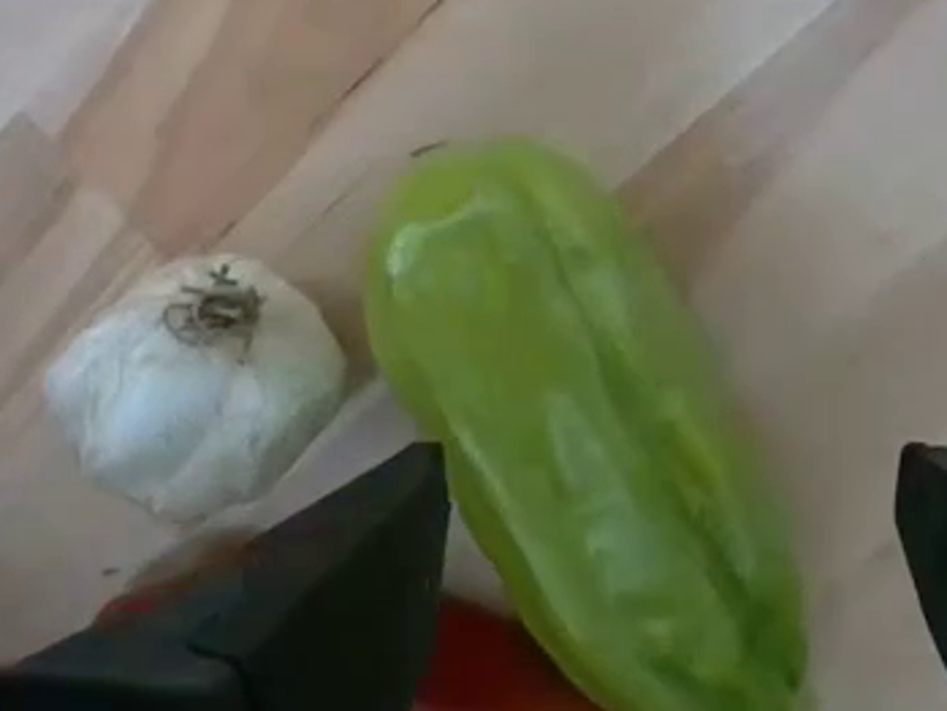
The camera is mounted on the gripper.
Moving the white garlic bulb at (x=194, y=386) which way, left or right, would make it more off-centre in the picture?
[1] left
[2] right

1

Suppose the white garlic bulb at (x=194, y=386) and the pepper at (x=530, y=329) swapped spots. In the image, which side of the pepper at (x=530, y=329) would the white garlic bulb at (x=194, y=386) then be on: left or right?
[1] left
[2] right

2

